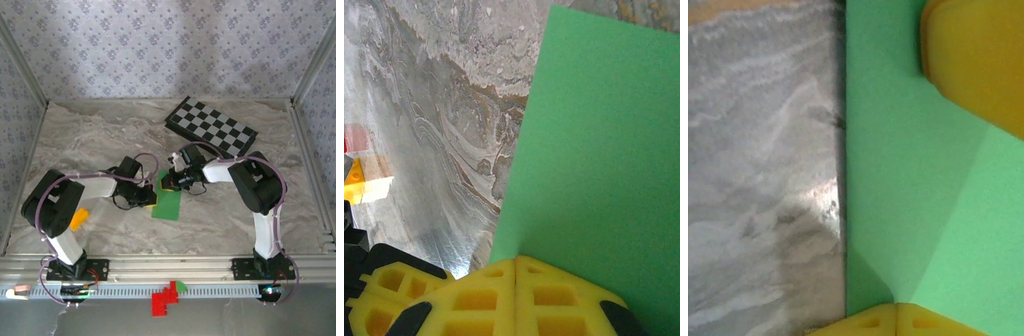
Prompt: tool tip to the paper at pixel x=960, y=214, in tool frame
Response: 0.7 in right, 0.9 in up, 0.7 in forward

